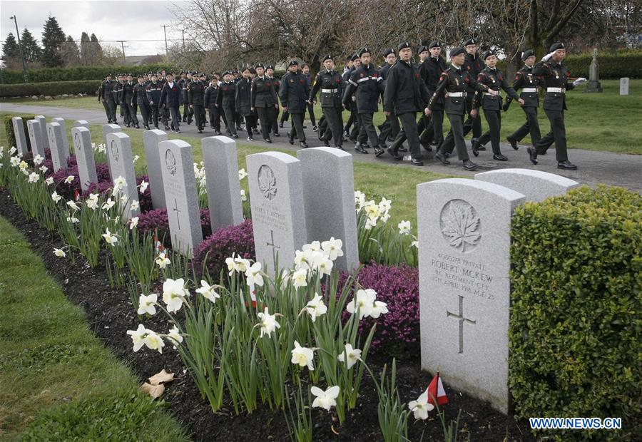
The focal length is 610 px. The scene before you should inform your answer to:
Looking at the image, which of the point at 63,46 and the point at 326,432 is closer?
the point at 326,432

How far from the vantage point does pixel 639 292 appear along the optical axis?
97.0 inches

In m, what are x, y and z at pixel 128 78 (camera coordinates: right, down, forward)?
(-7.07, -5.21, 22.34)

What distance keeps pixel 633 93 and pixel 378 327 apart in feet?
75.3

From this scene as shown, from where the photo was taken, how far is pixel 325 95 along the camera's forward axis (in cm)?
1278

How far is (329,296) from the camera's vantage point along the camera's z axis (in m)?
3.46

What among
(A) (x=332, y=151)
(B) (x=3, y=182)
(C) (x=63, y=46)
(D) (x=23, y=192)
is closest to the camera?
(A) (x=332, y=151)

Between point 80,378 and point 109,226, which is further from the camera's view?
point 109,226

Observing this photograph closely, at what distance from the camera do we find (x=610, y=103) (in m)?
19.3

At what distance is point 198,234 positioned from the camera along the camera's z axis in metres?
6.41

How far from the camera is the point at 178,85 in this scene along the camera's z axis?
20.0m

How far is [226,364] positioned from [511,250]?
1.55m

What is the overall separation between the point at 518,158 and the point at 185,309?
8.24 meters

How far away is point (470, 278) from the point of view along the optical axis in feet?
10.8

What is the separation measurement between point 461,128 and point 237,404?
7.37m

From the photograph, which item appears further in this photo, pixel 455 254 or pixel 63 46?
pixel 63 46

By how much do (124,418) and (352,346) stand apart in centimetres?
137

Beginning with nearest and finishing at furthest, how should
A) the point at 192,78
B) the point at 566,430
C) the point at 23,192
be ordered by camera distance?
1. the point at 566,430
2. the point at 23,192
3. the point at 192,78

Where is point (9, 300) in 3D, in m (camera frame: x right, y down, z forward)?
(-2.81, 0.72, 5.50)

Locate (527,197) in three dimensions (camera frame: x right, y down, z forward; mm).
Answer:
(1167, -131, 3447)

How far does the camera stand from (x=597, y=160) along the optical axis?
1020cm

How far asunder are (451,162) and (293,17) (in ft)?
52.5

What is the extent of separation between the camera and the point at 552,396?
9.47ft
